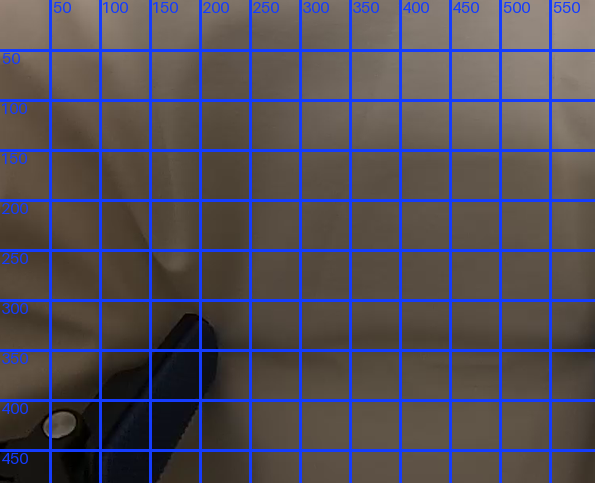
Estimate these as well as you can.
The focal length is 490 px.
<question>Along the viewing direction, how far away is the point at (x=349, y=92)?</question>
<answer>103 millimetres</answer>
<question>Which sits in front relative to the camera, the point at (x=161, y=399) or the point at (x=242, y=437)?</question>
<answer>the point at (x=161, y=399)</answer>
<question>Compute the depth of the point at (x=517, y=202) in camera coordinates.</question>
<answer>98 millimetres</answer>
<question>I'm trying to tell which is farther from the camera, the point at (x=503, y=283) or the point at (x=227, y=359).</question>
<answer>the point at (x=227, y=359)</answer>
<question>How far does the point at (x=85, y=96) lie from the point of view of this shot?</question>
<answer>113 millimetres</answer>
